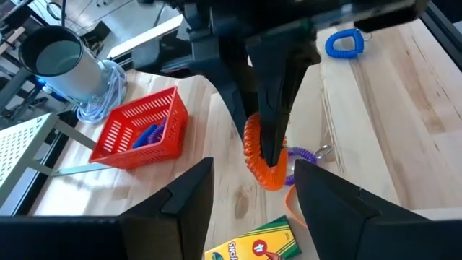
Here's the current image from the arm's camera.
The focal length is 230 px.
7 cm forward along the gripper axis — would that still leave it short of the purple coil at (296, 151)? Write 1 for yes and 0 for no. 1
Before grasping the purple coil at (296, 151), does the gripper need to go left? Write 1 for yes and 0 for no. 0
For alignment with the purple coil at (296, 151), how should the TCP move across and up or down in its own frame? 6.4 cm right and 6.0 cm down
